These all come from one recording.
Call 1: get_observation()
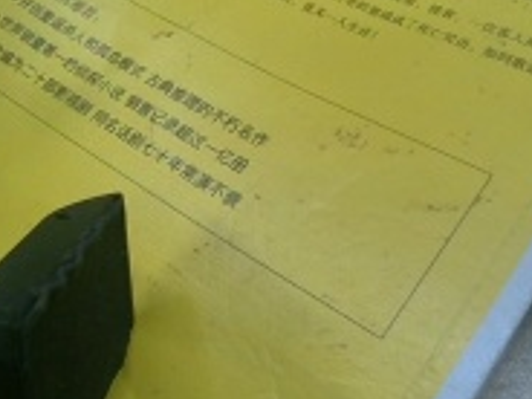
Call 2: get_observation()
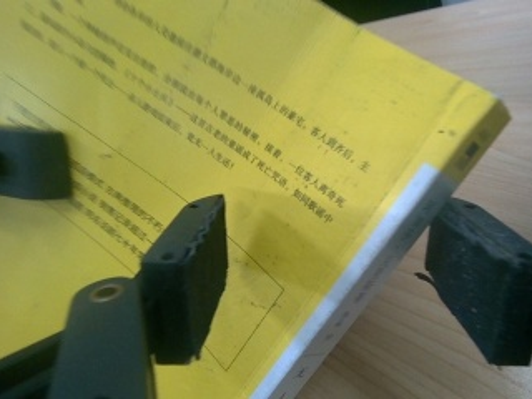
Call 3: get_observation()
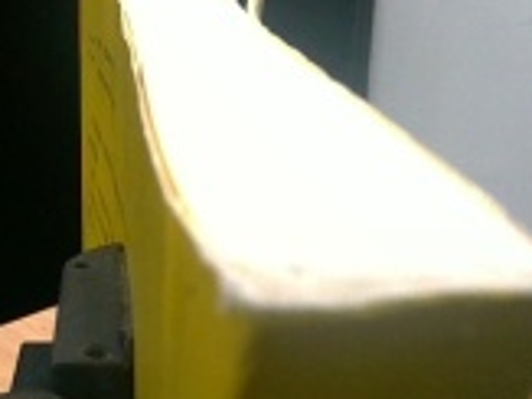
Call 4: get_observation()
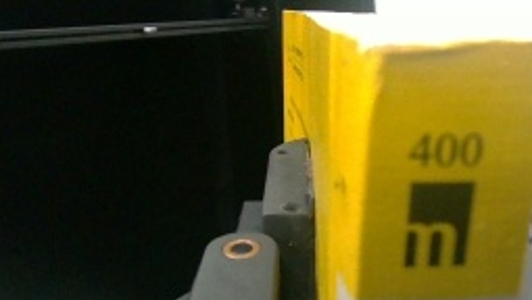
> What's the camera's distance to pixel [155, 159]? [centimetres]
143.8 cm
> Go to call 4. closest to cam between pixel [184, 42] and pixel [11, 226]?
Pixel [11, 226]
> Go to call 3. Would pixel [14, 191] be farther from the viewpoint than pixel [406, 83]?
No
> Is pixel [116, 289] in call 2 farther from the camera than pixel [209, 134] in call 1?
No
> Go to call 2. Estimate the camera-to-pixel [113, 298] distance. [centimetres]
6.3 cm
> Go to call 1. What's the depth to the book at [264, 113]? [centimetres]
12.1 cm
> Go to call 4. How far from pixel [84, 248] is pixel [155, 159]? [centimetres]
32.4 cm
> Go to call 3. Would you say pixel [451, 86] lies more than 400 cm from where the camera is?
No
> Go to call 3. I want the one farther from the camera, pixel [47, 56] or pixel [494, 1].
Pixel [494, 1]
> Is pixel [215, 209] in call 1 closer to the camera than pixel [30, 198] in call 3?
Yes
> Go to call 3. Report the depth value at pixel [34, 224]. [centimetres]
146.5 cm
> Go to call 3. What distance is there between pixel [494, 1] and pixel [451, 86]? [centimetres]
21.5 cm
